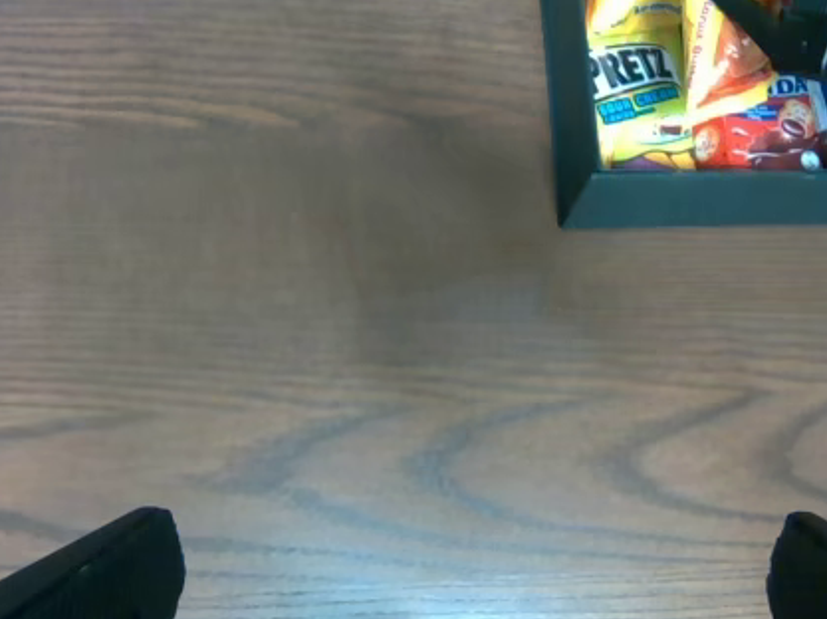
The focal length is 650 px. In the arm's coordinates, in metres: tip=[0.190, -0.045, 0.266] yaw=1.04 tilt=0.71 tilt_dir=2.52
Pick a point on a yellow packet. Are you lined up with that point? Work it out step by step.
Yellow packet: pixel (728, 64)
Where the gripper would land if it went straight down: (427, 496)
Error right in the image: about 0.164 m
Error up in the image: about 0.239 m
Image right, in the arm's axes = (cos(yaw), sin(yaw)) = (cos(1.04), sin(1.04)) = (0.506, 0.862)
Image up, in the arm's axes = (-sin(yaw), cos(yaw)) = (-0.862, 0.506)
Move = error right * image right + error up * image up = 0.164 * (0.506, 0.862) + 0.239 * (-0.862, 0.506) = (-0.123, 0.262) m
Target = tip + move = (0.190, -0.045) + (-0.123, 0.262) = (0.067, 0.217) m
Length of the move = sqrt((-0.123)^2 + 0.262^2) = 0.289 m
Lined up (within 0.02 m)? 0.289 >= 0.02, so no
